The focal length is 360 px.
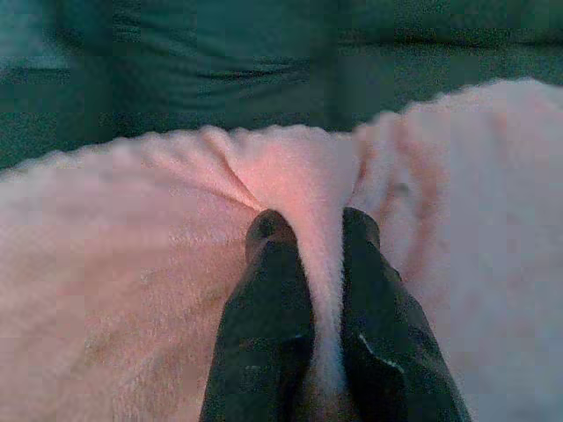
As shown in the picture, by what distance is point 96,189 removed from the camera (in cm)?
12.2

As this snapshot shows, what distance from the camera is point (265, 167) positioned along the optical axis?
0.10 m

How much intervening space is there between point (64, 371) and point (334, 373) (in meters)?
0.06

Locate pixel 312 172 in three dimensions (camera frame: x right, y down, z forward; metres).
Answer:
(0.007, -0.010, 0.091)

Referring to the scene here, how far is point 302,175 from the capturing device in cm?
9.0

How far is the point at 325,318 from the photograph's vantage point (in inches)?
2.43

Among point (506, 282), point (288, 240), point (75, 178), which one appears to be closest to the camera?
point (288, 240)

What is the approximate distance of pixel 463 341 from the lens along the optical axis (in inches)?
3.32

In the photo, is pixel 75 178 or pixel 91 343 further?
pixel 75 178

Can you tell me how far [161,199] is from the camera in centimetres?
11.8

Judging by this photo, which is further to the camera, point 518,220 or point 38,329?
point 518,220

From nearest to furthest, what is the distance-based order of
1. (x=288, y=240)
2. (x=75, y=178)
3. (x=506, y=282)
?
1. (x=288, y=240)
2. (x=506, y=282)
3. (x=75, y=178)

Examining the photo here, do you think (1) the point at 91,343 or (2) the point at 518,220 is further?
(2) the point at 518,220

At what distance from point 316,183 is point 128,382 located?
0.06 m

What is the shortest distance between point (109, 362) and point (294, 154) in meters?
0.07

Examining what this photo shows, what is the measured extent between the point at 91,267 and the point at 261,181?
0.06 metres

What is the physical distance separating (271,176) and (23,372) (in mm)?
76

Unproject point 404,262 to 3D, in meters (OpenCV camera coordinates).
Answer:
(0.033, 0.014, 0.099)

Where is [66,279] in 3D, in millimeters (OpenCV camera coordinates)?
(-62, 19, 101)

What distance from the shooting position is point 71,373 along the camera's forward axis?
8.2 centimetres

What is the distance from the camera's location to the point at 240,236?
0.342 ft

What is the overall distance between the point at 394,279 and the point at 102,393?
0.07 meters

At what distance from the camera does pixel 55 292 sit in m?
0.10
